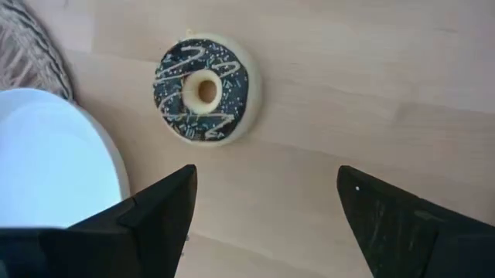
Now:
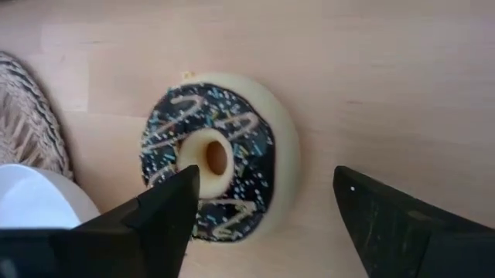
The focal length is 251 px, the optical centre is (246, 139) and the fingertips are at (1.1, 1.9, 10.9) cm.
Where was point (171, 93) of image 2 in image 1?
[181, 43]
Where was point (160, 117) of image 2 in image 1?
[173, 59]
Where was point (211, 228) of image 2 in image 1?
[204, 131]
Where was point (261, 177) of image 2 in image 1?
[239, 100]
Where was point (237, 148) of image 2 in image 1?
[225, 82]
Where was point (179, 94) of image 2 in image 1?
[187, 45]
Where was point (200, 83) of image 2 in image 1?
[204, 39]
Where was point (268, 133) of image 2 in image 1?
[245, 74]
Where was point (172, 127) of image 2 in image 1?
[181, 66]
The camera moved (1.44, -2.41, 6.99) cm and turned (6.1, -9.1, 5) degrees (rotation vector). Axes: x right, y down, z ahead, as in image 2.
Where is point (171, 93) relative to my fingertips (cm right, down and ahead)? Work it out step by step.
Same point in image 1: (181, 43)
Lens distortion: small
Without the rotation = (181, 43) rotated by (-6.1, 9.1, -5) degrees = (217, 79)
Shift in x = 217 - 171 = 46 px
Pixels from centre = 217 - 246 = -29 px
Depth = (focal length * move right - pixels from centre * move ahead) / shift = (251 * 1.44 - (-29) * 6.99) / 46 = (361.44 - (-202.71)) / 46 = 564.15 / 46 = 12.3 cm
Right of the camera = (x - centre x) * depth / focal length = (171 - 246) * 12.3 / 251 = -3.7 cm
Down from the camera = (y - centre y) * depth / focal length = (93 - 139) * 12.3 / 251 = -2.3 cm
From the fingertips = (right, down, depth) - fingertips = (-3.7, -2.3, 12.3) - (1.1, 1.9, 10.9) = (-4.8, -4.2, 1.4) cm
If I closed now, would that point be between the fingertips? no
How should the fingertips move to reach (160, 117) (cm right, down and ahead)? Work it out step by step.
Same point in image 1: (173, 59)
Lens distortion: small
Without the rotation = (173, 59) rotated by (-6.1, 9.1, -5) degrees = (211, 94)
Shift in x = 211 - 160 = 51 px
Pixels from centre = 211 - 246 = -35 px
Depth = (focal length * move right - pixels from centre * move ahead) / shift = (251 * 1.44 - (-35) * 6.99) / 51 = (361.44 - (-244.65)) / 51 = 606.09 / 51 = 11.9 cm
Right of the camera = (x - centre x) * depth / focal length = (160 - 246) * 11.9 / 251 = -4.1 cm
Down from the camera = (y - centre y) * depth / focal length = (117 - 139) * 11.9 / 251 = -1.0 cm
From the fingertips = (right, down, depth) - fingertips = (-4.1, -1.0, 11.9) - (1.1, 1.9, 10.9) = (-5.2, -2.9, 1.0) cm
If I closed now, would that point be between the fingertips? no
